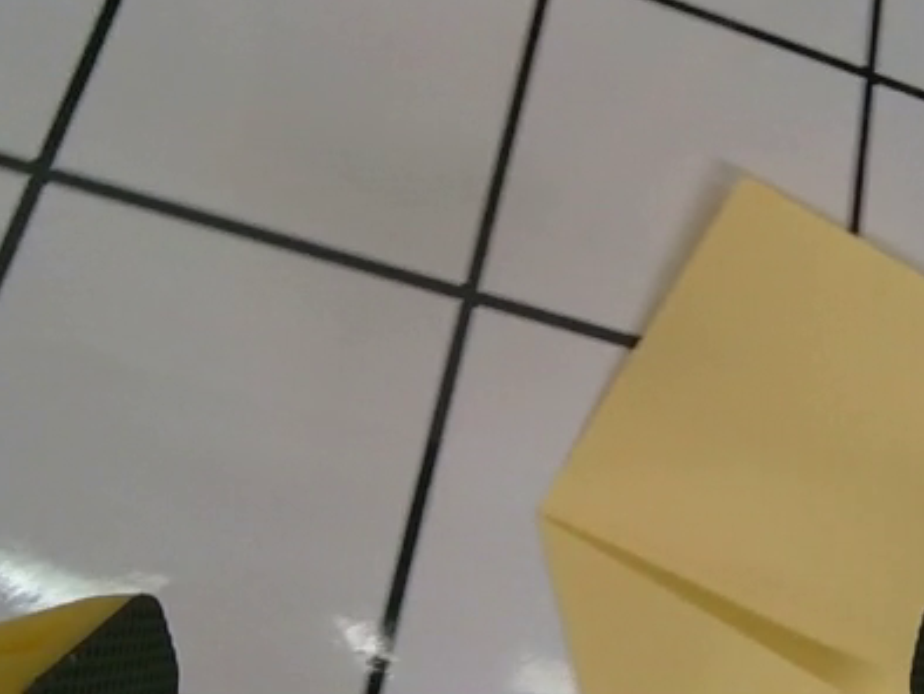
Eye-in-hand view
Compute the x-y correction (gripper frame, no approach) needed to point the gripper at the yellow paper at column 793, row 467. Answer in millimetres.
right by 64 and down by 68
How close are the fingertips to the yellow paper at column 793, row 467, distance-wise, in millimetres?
153
